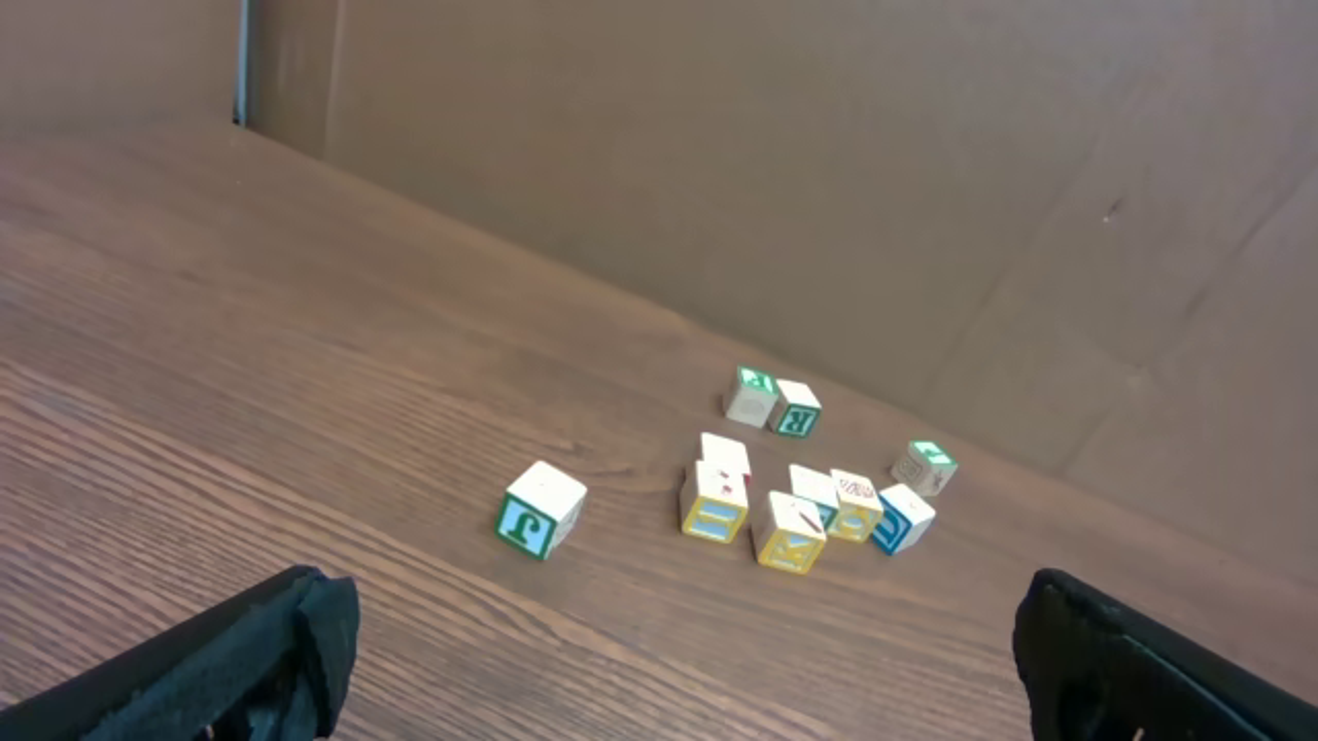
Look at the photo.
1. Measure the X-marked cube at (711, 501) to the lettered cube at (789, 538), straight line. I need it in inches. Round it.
2
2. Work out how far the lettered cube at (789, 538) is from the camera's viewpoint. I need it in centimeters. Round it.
36
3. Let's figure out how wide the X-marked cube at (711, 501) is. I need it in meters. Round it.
0.04
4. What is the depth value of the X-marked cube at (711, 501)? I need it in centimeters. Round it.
36
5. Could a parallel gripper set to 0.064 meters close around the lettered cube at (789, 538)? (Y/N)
Y.
